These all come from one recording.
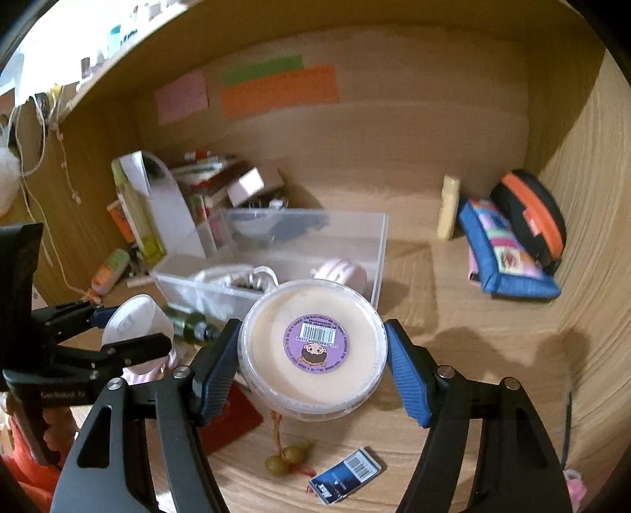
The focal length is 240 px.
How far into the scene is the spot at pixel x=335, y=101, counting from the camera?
31.3 cm.
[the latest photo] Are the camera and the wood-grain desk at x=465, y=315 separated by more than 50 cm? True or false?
False.
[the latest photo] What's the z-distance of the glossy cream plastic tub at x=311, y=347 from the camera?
10.4 cm.
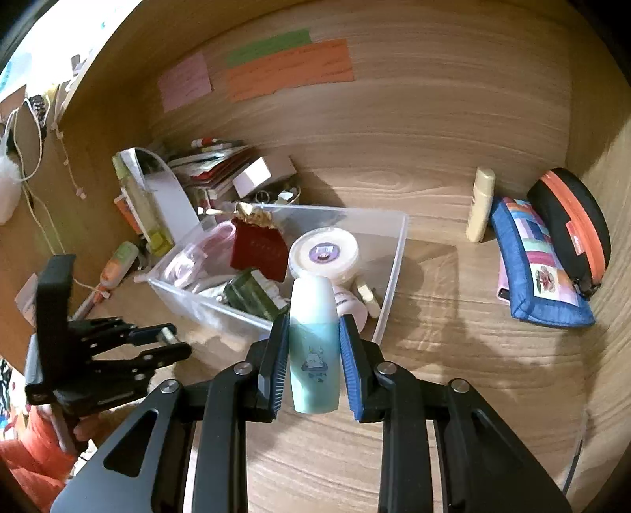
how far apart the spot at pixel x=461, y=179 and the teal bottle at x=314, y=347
31.3 cm.
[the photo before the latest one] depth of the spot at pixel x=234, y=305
22.9 cm.
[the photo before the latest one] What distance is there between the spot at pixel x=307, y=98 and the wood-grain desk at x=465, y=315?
37.7 cm.
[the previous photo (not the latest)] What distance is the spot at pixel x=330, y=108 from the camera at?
32.2 cm.
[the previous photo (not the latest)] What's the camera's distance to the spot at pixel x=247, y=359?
9.4 cm.
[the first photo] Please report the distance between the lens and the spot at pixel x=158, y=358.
15.1 cm.
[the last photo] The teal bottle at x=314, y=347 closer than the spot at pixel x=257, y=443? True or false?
True.
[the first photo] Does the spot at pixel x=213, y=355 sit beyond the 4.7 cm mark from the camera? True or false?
True.
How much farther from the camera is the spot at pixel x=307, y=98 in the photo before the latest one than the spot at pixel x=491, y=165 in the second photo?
7.4 cm.
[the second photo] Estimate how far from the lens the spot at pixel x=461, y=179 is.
28.2 cm.
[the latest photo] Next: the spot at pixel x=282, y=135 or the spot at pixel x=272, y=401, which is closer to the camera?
The spot at pixel x=272, y=401.
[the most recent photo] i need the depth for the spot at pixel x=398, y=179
32.5 cm.
